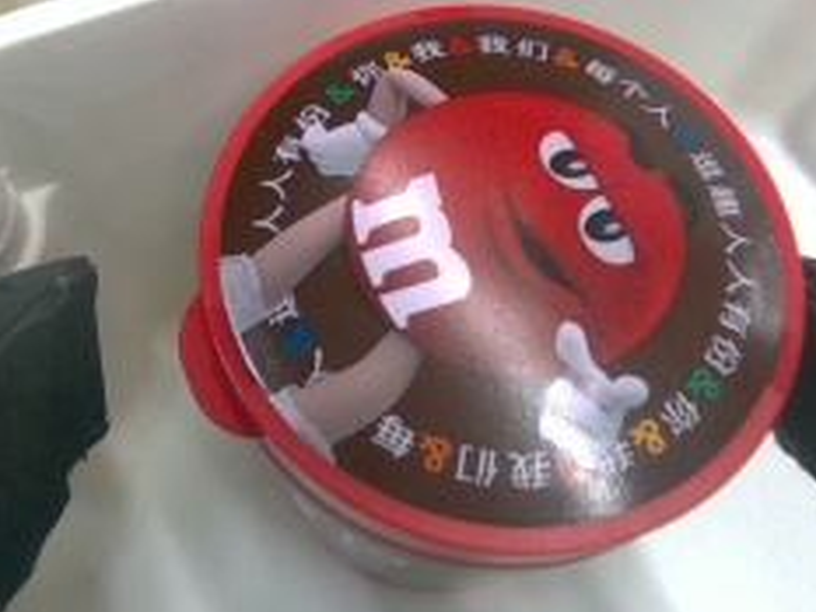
Input: Hey, how wide's the red lid at (495, 326)? Answer in a sentence.
Output: I'd estimate 6.2 cm.
Input: Guess how far the red lid at (495, 326) is from the lens. Tell me briefly.
Output: 7.4 cm from the camera.
